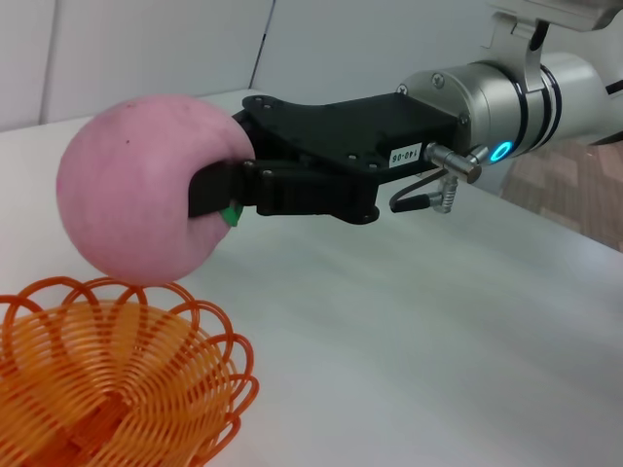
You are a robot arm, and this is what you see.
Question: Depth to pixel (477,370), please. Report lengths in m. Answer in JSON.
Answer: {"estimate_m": 0.407}

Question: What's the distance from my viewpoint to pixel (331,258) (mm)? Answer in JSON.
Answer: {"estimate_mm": 481}

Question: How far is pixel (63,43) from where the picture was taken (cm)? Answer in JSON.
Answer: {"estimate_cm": 51.0}

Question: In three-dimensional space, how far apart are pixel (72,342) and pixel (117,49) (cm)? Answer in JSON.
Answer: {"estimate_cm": 37.9}

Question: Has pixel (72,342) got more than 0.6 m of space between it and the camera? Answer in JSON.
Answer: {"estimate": false}

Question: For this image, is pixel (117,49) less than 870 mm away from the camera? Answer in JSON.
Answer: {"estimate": true}

